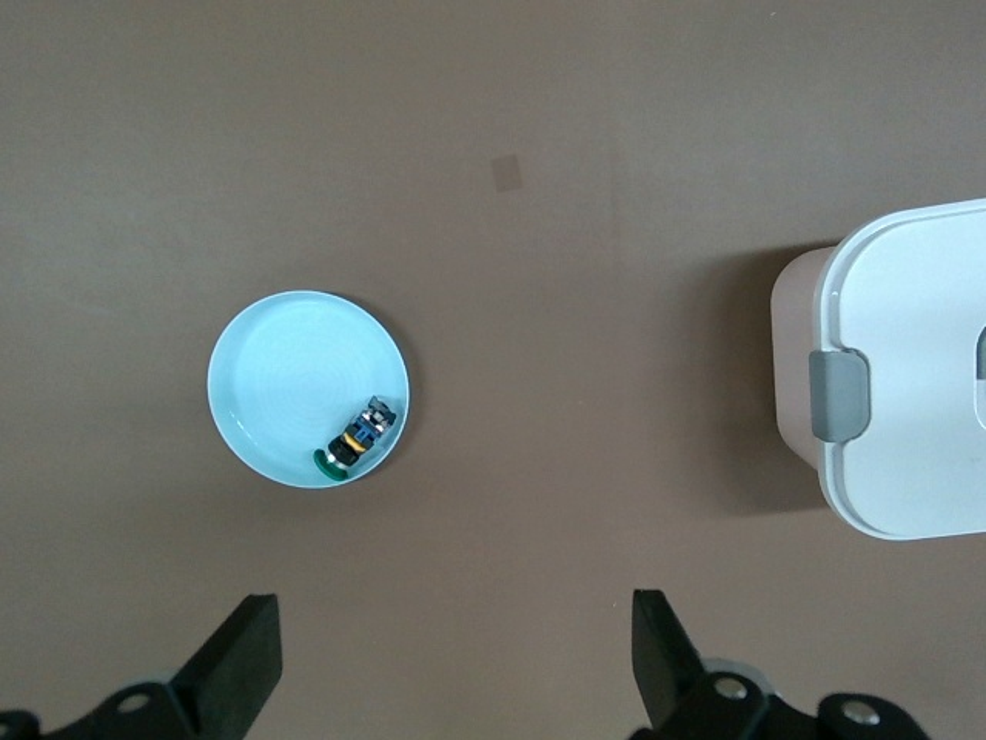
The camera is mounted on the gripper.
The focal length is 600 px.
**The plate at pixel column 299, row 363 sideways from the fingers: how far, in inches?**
left 6.9

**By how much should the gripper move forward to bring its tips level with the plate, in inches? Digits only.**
15.7

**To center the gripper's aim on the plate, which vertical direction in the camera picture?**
up

